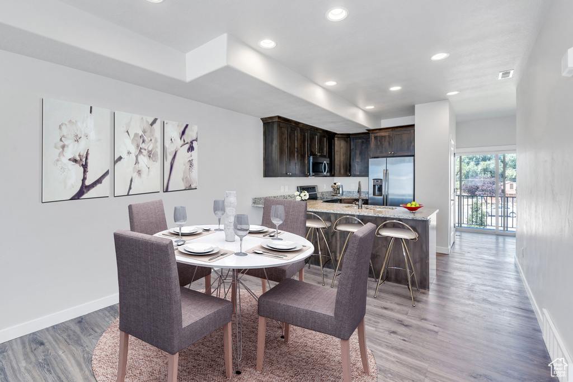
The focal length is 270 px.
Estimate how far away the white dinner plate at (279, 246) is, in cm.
180.3
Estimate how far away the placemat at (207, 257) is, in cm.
162.2
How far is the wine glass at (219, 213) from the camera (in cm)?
227.1
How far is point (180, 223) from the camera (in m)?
2.027
